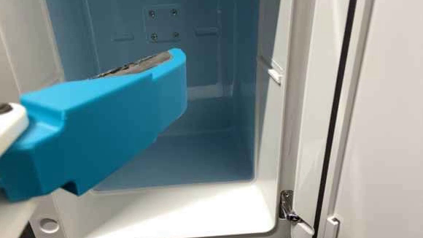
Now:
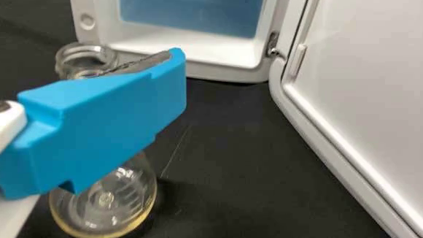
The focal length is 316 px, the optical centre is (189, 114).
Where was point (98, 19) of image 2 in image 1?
[62, 216]
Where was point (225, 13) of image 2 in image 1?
[209, 145]
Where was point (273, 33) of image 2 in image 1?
[284, 191]
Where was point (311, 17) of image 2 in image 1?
[335, 187]
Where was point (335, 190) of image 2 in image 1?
out of view
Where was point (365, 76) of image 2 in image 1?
out of view
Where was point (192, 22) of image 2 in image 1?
[176, 170]
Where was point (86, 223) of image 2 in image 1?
out of view
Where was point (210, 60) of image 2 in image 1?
[213, 233]
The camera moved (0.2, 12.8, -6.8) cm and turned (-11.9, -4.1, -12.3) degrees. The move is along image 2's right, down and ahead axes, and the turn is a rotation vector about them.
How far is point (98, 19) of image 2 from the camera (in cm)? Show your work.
Same point in image 1: (62, 216)
Lens distortion: small
Without the rotation = (62, 216) rotated by (11.9, 4.1, 12.3) degrees = (81, 121)
Disparity in y = 121 - 19 = 102 px
Pixels from centre = 121 - 114 = 7 px
Depth = (focal length × move down - pixels from centre × move ahead) / disparity = (316 × 12.8 - 7 × (-6.8)) / 102 = (4044.8 - (-47.6)) / 102 = 4092.4 / 102 = 40.1 cm
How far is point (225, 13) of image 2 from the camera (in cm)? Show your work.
Same point in image 1: (209, 145)
Lens distortion: small
Without the rotation = (209, 145) rotated by (11.9, 4.1, 12.3) degrees = (232, 86)
Disparity in y = 86 - 13 = 73 px
Pixels from centre = 86 - 114 = -28 px
Depth = (focal length × move down - pixels from centre × move ahead) / disparity = (316 × 12.8 - (-28) × (-6.8)) / 73 = (4044.8 - 190.4) / 73 = 3854.4 / 73 = 52.8 cm
